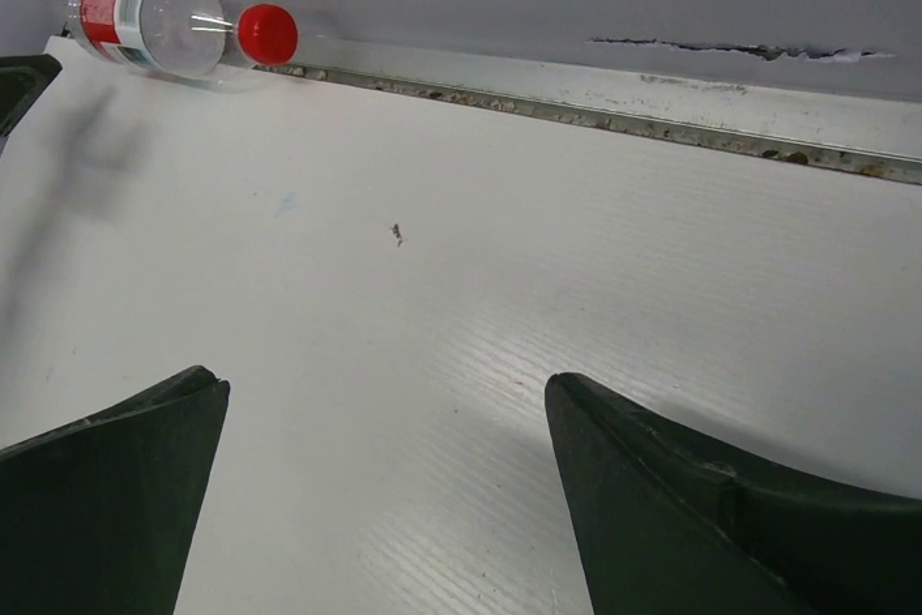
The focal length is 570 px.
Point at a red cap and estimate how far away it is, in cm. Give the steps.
Pixel: (265, 26)
Edges: (238, 34), (297, 34)
Size in pixels = 297 - 238 = 59 px
Physical size ≈ 3.3 cm
Distance = focal length × physical size / size in pixels = 570 × 3.3 / 59 = 31.9 cm
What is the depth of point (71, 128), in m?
0.508
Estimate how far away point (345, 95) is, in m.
0.325
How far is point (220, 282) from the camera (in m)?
0.349
